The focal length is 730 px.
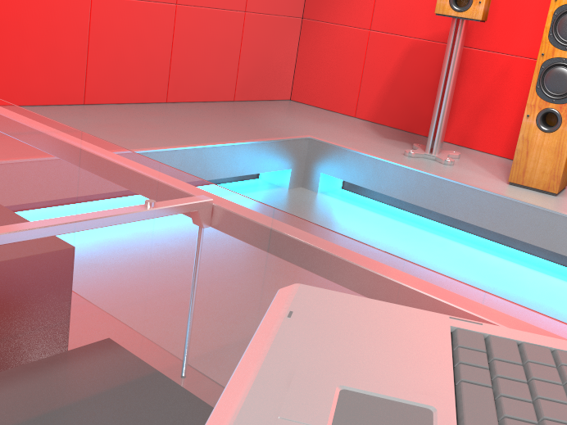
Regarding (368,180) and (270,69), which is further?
(270,69)

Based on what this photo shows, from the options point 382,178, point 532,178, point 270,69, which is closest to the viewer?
point 532,178

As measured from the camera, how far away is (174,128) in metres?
3.18

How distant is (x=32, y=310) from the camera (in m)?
0.43

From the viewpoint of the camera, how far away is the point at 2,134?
32.5 inches

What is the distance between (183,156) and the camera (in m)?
2.86

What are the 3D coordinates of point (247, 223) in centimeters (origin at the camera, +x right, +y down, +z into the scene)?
(-3, 1, 65)

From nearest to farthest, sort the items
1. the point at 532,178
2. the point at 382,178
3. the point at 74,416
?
the point at 74,416
the point at 532,178
the point at 382,178

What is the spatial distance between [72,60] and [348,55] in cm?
163

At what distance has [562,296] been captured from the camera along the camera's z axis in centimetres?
259

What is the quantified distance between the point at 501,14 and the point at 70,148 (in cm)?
318

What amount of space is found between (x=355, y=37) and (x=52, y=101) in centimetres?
176

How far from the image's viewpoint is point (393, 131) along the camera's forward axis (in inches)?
155

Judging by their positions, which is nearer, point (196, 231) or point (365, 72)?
point (196, 231)

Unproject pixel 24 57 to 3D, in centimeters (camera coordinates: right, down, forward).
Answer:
(-111, -66, 309)

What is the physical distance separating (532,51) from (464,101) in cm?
42

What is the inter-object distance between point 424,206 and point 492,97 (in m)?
0.91

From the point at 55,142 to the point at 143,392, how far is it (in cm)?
53

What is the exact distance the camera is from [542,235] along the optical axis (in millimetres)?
2767

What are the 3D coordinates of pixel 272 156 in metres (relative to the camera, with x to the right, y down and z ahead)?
(-0.05, -0.25, 3.28)

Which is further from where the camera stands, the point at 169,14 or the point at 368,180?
the point at 169,14

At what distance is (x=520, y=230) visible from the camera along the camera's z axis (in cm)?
282

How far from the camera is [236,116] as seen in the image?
3.68m
